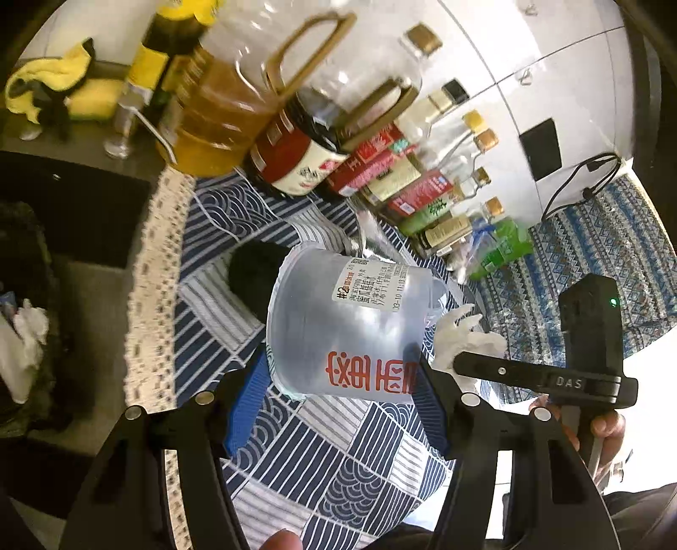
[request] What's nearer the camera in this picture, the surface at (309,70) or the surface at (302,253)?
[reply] The surface at (302,253)
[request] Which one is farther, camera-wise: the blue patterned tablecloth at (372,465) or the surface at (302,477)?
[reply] The blue patterned tablecloth at (372,465)
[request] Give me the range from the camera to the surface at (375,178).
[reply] 35.7 cm
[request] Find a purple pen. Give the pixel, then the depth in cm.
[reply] Not in frame
